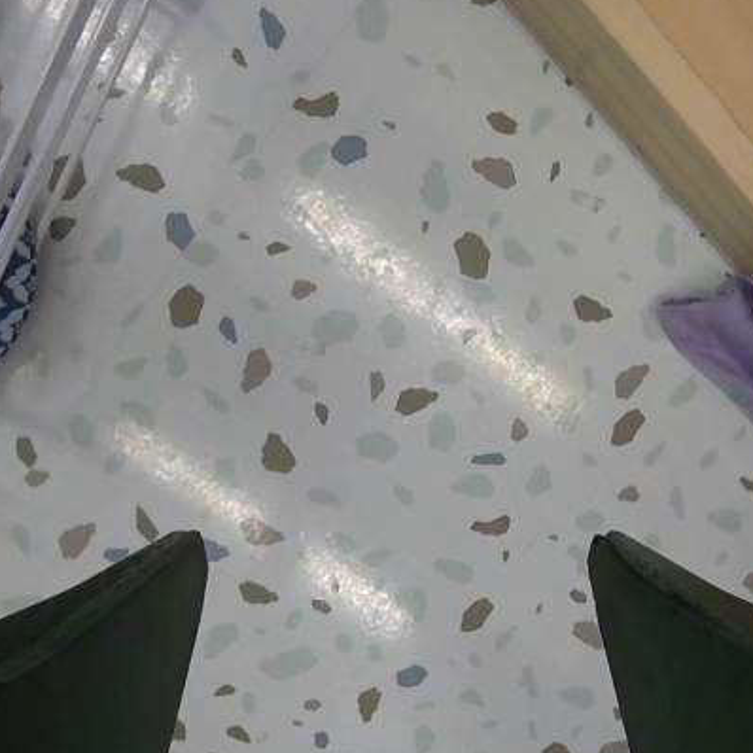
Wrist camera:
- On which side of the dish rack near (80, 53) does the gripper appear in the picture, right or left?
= right
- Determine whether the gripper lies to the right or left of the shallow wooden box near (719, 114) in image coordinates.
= left
